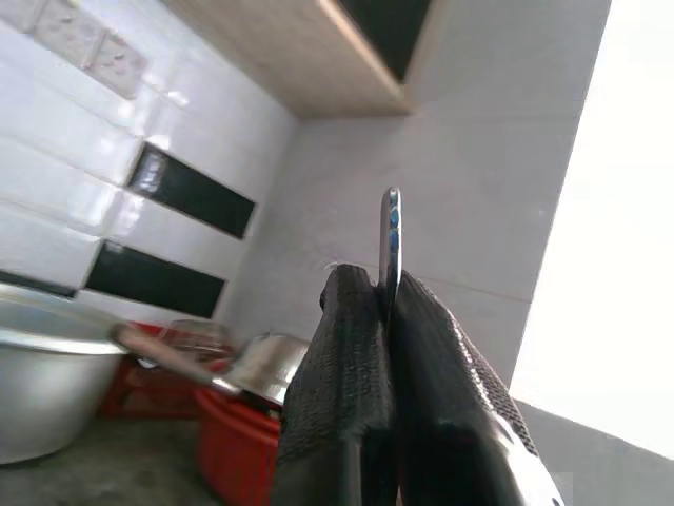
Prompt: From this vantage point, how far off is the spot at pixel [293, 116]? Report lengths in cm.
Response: Estimated at 101.5 cm.

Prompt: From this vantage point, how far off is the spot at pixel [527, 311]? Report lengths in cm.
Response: Estimated at 63.0 cm.

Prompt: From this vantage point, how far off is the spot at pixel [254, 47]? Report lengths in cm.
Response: Estimated at 80.0 cm.

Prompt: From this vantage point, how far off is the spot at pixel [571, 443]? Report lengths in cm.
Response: Estimated at 53.0 cm.

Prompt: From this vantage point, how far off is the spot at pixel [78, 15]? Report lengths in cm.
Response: Estimated at 66.1 cm.

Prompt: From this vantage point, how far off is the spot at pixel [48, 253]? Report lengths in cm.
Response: Estimated at 68.1 cm.

